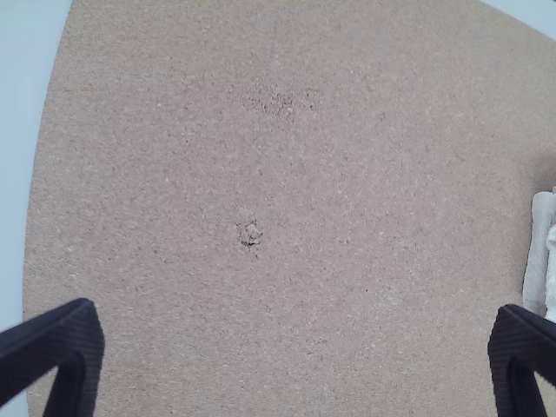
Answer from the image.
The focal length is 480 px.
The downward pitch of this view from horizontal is 74 deg.
